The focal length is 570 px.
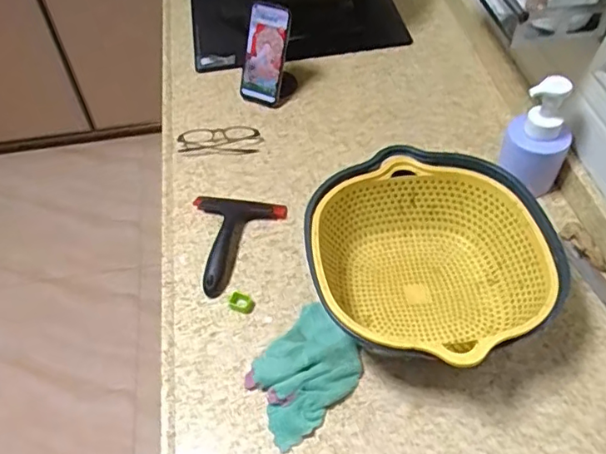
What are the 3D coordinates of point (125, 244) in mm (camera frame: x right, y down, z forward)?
(-571, 55, 1818)

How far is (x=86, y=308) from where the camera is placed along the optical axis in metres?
1.662

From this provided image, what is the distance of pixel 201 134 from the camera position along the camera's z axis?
0.927 meters

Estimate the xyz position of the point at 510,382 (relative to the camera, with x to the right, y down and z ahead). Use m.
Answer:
(0.237, 0.177, 0.655)

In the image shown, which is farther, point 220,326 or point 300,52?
point 300,52

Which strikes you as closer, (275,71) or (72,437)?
(275,71)

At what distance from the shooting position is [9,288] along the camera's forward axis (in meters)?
1.718

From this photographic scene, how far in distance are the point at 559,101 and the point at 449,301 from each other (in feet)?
0.967

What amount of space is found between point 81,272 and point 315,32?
43.51 inches

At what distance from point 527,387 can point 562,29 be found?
0.433 meters

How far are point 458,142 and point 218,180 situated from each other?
0.384 meters

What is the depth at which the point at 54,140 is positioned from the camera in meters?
2.064

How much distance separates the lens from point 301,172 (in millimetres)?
898

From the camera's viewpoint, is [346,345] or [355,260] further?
[355,260]

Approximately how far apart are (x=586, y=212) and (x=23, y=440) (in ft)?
4.542

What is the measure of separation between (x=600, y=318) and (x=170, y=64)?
845mm

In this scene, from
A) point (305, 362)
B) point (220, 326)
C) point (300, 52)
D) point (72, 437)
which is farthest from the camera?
point (72, 437)

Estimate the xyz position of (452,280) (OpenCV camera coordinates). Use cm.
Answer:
(19.2, 6.9, 73.8)

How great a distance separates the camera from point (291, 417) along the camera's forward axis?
631mm

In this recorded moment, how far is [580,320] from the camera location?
0.699 m

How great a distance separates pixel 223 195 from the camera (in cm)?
86.5

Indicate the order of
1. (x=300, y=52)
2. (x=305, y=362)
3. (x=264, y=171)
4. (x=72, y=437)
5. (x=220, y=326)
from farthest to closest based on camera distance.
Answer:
(x=72, y=437), (x=300, y=52), (x=264, y=171), (x=220, y=326), (x=305, y=362)

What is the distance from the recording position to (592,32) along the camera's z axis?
2.359 feet
